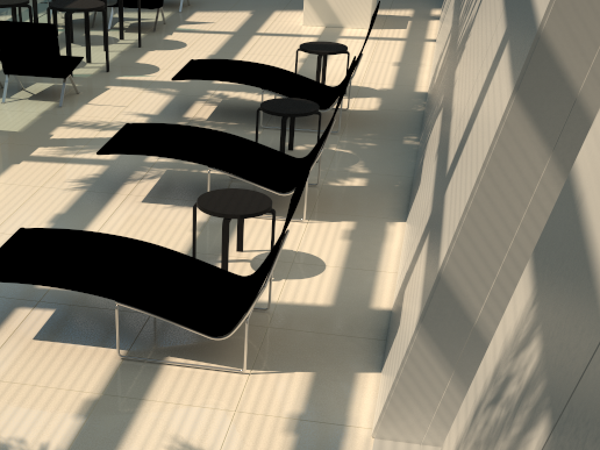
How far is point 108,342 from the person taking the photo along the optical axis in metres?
6.60

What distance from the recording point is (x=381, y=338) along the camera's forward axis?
6.87 meters

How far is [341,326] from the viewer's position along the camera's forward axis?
7.01 meters

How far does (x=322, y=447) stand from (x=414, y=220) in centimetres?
286

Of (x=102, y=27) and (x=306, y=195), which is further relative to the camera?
(x=102, y=27)

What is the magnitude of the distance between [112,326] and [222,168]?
7.61ft

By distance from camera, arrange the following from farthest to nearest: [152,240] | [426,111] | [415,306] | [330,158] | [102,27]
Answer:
[102,27]
[426,111]
[330,158]
[152,240]
[415,306]

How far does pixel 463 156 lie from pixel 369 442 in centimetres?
171

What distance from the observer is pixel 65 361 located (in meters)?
6.33

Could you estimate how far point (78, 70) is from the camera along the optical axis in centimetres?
1333

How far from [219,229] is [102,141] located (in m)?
2.64

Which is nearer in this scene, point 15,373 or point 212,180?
point 15,373

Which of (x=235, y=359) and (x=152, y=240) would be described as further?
(x=152, y=240)

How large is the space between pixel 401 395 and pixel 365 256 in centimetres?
268

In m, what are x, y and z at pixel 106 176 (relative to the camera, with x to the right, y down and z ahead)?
(-1.80, -0.45, 9.66)

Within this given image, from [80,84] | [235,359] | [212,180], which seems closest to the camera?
[235,359]

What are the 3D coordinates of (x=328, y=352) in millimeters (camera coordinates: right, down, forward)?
(191, 818, 6638)

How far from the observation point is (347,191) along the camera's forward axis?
9.56 metres

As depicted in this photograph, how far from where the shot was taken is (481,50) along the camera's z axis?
737cm

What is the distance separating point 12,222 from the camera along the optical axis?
8.48 metres

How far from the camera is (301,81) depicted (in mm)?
11756

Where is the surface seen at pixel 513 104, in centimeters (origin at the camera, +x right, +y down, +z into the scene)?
(96, -52, 499)

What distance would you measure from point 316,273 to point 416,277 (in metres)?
1.59
